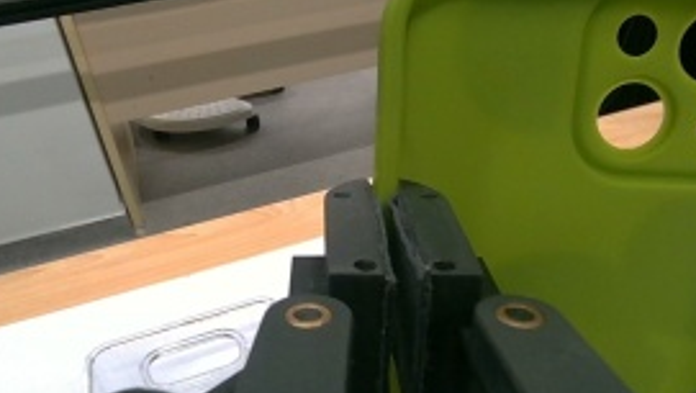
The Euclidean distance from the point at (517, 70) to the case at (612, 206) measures 0.03 meters.
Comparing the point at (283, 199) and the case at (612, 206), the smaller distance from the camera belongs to the case at (612, 206).
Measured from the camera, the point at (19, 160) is 1.33 meters away.
